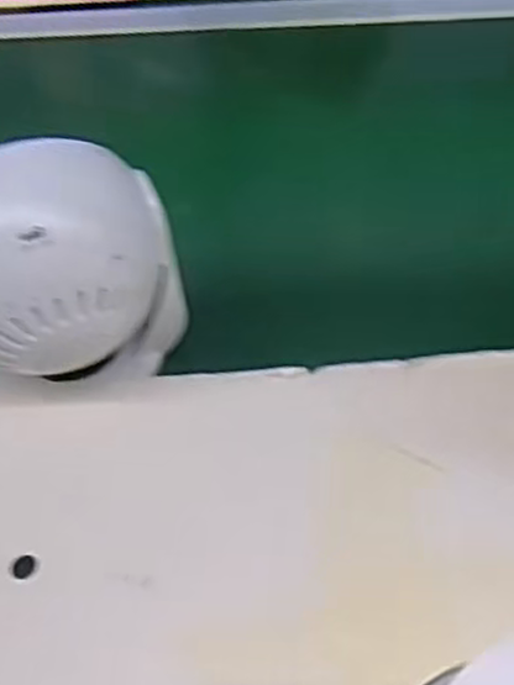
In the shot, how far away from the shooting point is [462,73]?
1183 millimetres

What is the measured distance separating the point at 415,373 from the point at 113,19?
48.4 cm

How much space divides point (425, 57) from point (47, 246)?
2.986 feet

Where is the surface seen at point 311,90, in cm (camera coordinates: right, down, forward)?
(7.1, -32.3, 114.6)

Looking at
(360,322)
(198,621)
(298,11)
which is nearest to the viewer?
(198,621)

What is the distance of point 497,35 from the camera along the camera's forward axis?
1.168 meters

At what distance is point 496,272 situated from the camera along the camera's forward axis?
128.2 centimetres

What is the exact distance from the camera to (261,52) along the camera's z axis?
112.2 centimetres

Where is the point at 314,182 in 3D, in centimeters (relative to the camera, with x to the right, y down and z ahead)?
(7.7, -21.4, 119.0)

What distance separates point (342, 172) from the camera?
1191mm

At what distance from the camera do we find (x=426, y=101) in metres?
1.182

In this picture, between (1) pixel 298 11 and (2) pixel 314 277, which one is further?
(2) pixel 314 277

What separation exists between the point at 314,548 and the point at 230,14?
543 mm

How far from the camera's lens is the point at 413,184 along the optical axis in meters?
1.219

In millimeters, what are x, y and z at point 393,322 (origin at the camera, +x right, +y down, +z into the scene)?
(196, -29, 1273)

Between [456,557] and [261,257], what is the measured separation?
0.894 metres

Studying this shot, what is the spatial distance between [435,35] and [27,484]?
935mm

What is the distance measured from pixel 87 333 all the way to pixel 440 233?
929 millimetres

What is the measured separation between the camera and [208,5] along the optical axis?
76.3 cm

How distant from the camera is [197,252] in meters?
1.228

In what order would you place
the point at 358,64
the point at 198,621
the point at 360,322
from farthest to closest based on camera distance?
the point at 360,322
the point at 358,64
the point at 198,621

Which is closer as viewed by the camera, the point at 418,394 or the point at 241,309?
the point at 418,394

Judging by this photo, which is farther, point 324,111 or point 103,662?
point 324,111
